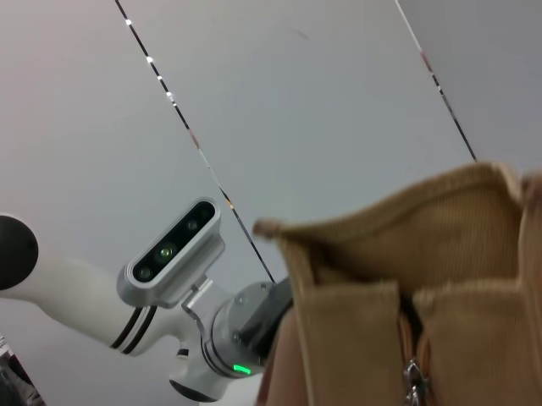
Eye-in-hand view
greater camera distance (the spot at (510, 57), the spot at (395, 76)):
the spot at (395, 76)
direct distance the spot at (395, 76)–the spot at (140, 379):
66.1 centimetres
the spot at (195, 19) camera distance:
82.8 centimetres
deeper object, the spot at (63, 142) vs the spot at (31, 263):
the spot at (63, 142)
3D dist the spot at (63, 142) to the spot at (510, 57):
68.4 centimetres
